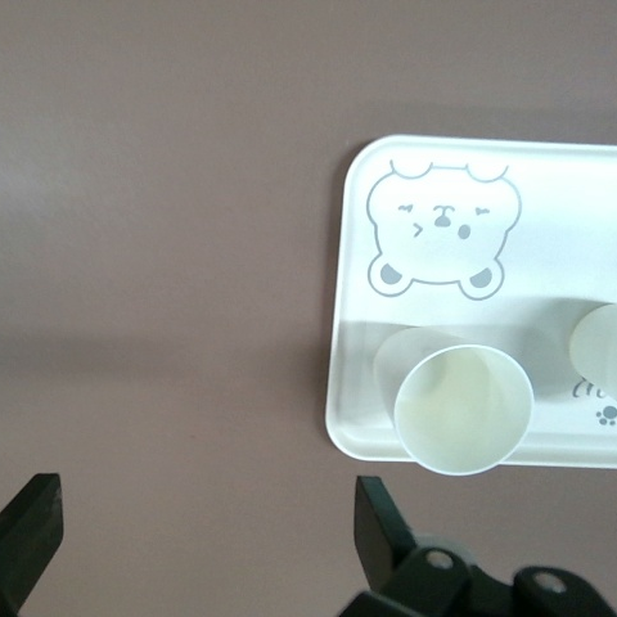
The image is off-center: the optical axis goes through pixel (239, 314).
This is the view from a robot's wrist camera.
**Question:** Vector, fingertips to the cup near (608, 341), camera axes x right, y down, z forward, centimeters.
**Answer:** (23.9, -4.5, 14.1)

